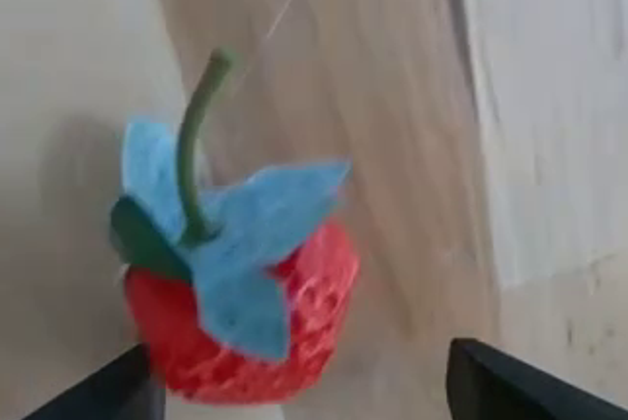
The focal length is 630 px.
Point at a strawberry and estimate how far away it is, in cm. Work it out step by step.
Position in the image: (236, 254)
Endpoints: (114, 243), (329, 216)
Span in pixels = √((329 − 114)² + (243 − 216)²) = 217 px
True span ≈ 2.9 cm
Distance from the camera = focal length × true span ÷ span in pixels = 630 × 2.9 ÷ 217 = 8.4 cm
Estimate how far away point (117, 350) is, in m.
0.10
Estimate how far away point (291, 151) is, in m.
0.10
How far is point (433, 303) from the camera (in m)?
0.11
